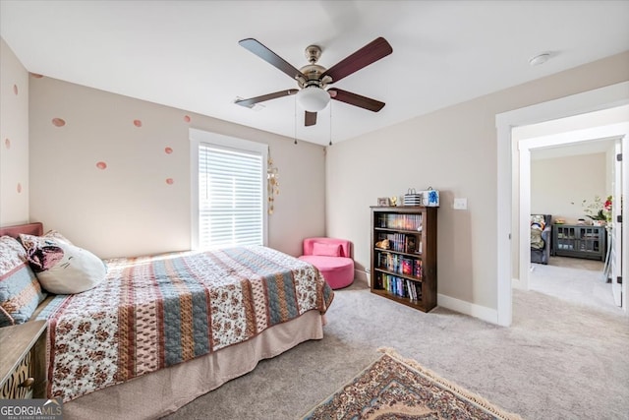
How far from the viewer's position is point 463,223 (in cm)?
264

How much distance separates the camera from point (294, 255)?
396 cm

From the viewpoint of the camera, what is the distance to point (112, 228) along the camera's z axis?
96.1 inches

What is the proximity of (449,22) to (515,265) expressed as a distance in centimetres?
350

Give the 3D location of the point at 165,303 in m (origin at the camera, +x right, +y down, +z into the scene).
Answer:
(-0.91, 0.57, 1.42)

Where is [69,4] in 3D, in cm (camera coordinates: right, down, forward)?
(-143, -120, 136)

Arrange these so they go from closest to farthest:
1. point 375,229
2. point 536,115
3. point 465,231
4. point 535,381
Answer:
1. point 535,381
2. point 536,115
3. point 465,231
4. point 375,229

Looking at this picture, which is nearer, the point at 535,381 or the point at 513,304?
the point at 535,381

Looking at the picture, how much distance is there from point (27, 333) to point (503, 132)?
3526 millimetres

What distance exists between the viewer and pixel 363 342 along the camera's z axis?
2.08 m

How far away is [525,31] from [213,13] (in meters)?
2.01

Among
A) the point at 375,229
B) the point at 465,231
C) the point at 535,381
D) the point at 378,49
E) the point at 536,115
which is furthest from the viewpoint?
the point at 375,229

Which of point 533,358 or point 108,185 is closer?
point 533,358

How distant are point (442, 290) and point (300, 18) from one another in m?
3.06

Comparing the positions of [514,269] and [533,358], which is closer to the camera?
[533,358]

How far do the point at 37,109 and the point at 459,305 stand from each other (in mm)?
4647

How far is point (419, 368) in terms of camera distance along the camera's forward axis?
173cm

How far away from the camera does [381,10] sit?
1.38 m

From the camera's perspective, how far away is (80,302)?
1.36 metres

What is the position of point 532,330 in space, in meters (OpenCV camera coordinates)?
(2.11, 1.16, 2.26)

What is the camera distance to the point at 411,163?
3090mm

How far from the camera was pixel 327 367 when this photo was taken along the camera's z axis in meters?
1.76

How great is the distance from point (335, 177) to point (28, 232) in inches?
142
